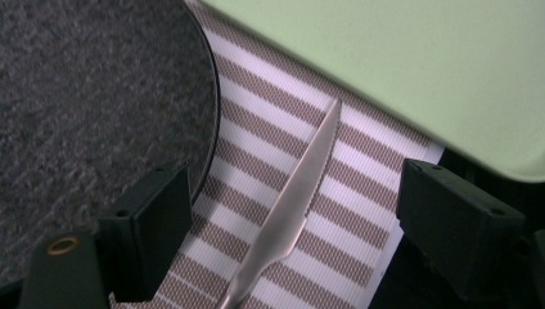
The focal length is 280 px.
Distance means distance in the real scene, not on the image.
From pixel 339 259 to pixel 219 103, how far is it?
11.4cm

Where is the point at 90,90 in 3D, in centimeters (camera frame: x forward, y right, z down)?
(18.0, -11.8, -4.1)

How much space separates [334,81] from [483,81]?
3.88 inches

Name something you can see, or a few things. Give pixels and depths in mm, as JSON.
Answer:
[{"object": "table knife", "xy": [294, 200], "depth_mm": 166}, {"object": "green tray", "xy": [418, 63], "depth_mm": 182}, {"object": "striped mat", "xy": [269, 129], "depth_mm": 176}]

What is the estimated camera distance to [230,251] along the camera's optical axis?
0.537 feet

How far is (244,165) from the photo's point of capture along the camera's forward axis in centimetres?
17.3

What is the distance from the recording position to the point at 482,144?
6.81 inches

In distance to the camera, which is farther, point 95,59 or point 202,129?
point 95,59

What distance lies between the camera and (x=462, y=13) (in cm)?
18.9

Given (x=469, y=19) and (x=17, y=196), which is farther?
(x=469, y=19)

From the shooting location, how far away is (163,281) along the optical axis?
0.527ft

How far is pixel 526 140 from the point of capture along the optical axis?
0.174m

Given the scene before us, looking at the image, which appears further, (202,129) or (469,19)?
(469,19)

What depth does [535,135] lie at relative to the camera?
6.90 inches

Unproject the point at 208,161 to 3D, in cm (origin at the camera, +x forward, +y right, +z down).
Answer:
(15.4, -3.5, 0.4)

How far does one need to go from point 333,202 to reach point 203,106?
0.096m

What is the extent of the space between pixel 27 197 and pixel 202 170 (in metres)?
0.107

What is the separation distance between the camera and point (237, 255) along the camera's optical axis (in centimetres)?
16.3
